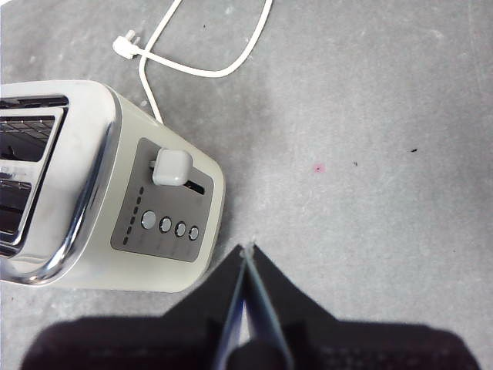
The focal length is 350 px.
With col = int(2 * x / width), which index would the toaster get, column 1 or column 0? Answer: Column 0
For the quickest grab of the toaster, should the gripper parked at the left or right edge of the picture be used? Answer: Left
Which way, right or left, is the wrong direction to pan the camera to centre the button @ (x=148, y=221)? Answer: Right
